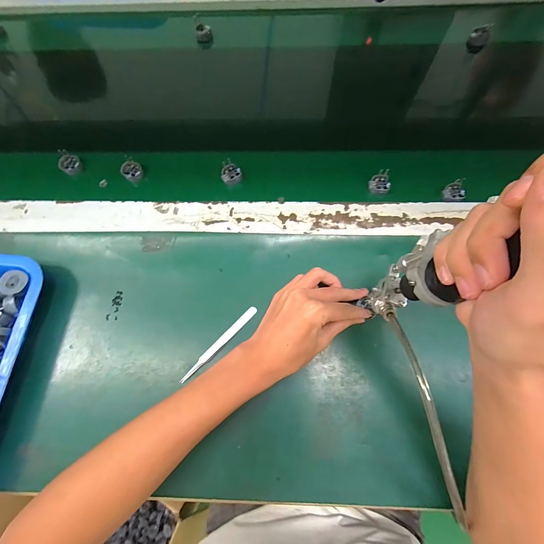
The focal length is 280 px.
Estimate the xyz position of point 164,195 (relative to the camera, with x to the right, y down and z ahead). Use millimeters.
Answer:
(-197, -141, 522)

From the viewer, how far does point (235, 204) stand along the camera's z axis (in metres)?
0.39

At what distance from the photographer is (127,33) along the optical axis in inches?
42.36

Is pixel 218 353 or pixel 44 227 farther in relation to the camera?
pixel 44 227

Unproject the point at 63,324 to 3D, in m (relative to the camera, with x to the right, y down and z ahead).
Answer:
(-0.259, 0.065, 0.352)

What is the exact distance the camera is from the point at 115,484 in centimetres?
24.4

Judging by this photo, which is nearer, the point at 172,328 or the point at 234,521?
the point at 172,328

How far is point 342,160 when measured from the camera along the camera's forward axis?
0.50 meters

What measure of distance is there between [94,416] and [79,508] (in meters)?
0.10

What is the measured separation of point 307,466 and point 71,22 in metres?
1.41

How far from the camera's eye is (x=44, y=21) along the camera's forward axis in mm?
891

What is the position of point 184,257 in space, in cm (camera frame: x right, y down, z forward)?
(-11.1, -1.8, 36.1)

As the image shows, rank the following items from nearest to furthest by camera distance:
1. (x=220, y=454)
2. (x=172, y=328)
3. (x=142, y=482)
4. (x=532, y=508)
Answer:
(x=532, y=508) → (x=142, y=482) → (x=220, y=454) → (x=172, y=328)

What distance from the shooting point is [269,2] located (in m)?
0.53

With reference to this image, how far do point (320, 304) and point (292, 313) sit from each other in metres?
0.03

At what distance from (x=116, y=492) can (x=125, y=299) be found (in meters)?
0.20

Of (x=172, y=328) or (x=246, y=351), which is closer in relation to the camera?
(x=246, y=351)

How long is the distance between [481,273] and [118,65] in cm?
145.1

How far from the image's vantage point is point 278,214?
0.38 metres

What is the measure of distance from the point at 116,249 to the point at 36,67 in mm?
1064

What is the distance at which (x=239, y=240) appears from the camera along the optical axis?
0.37 metres

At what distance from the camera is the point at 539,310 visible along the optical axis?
4.23 inches

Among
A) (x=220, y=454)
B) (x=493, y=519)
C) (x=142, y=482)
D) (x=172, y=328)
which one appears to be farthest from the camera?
(x=172, y=328)
